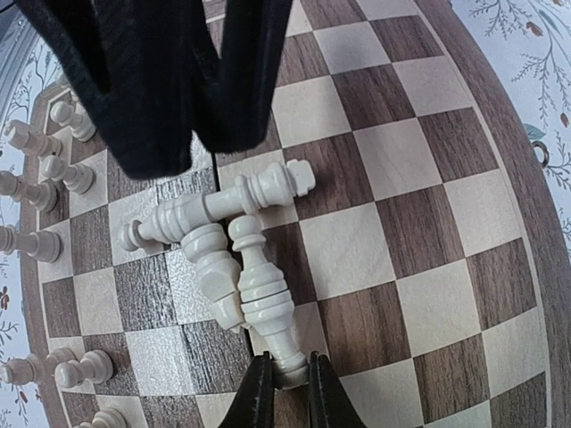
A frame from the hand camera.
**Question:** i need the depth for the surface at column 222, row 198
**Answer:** roughly 0.105 metres

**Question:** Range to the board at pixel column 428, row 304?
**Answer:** roughly 0.101 metres

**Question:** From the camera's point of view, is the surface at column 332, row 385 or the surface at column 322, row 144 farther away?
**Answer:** the surface at column 322, row 144

